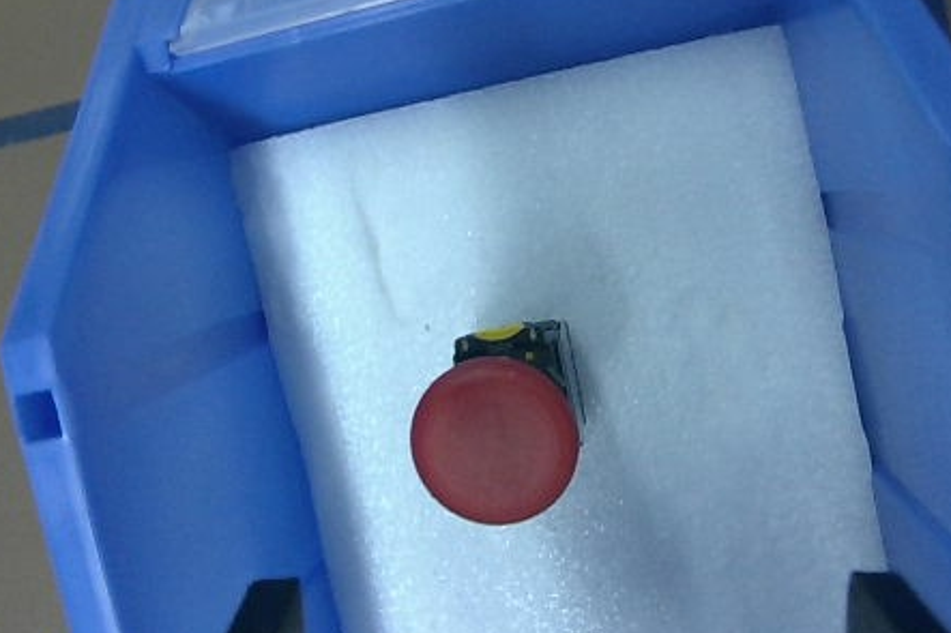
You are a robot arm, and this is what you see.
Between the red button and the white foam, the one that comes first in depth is the red button.
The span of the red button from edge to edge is 3.8 centimetres.
